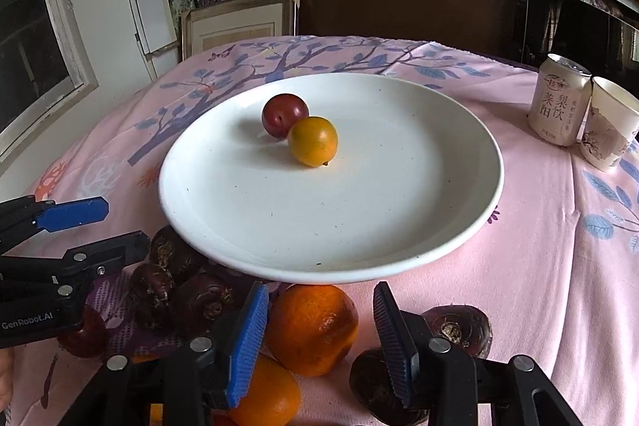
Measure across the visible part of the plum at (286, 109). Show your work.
Real size ≈ 3.9 cm
Opposite edges: (266, 129), (299, 97)
Apparent size = √((299 − 266)² + (129 − 97)²) = 46 px
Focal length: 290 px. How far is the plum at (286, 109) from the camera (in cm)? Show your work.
Distance from the camera = focal length × real size ÷ apparent size = 290 × 3.9 ÷ 46 = 24.6 cm
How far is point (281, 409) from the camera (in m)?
0.099
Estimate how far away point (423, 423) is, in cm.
10.8
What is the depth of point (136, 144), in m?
0.311
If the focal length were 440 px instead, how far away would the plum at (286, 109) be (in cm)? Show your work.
Distance from the camera = focal length × real size ÷ apparent size = 440 × 3.9 ÷ 46 = 37.3 cm
